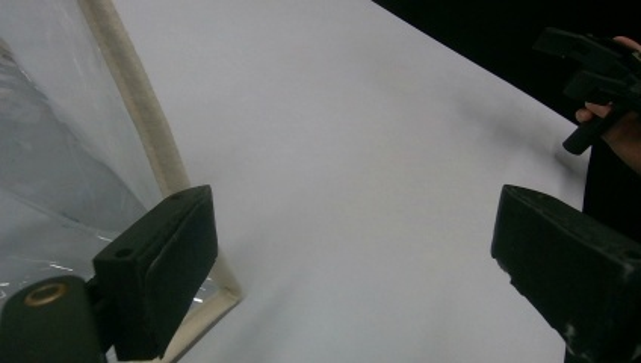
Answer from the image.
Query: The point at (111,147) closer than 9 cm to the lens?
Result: No.
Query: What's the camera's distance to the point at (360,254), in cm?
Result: Roughly 22 cm from the viewpoint.
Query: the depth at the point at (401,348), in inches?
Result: The point at (401,348) sits about 7 in away.
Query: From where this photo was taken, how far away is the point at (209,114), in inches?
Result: The depth is 10 in.
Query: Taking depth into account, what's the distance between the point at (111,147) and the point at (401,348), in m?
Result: About 0.22 m.
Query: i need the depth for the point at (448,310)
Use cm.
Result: Approximately 21 cm.
